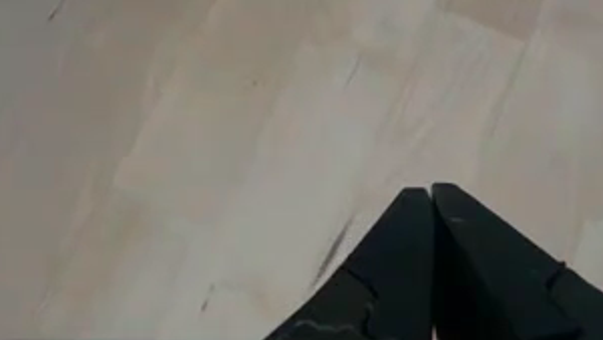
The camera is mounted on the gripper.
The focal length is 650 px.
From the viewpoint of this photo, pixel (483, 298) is 7.1 centimeters away.
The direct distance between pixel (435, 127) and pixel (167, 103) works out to 11.8 centimeters.
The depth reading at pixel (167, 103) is 29.0 centimeters.
